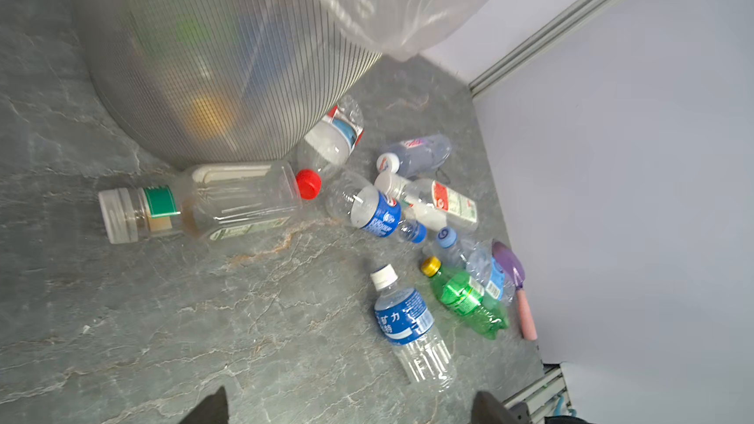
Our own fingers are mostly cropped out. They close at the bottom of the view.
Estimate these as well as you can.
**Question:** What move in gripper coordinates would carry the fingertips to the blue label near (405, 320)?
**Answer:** Shift 81 mm to the right, 151 mm down and 221 mm forward.

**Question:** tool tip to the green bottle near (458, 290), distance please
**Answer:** It's 411 mm.

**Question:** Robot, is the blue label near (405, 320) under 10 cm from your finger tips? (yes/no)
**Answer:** No.

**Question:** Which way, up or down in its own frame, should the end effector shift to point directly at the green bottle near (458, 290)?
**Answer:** Move down.

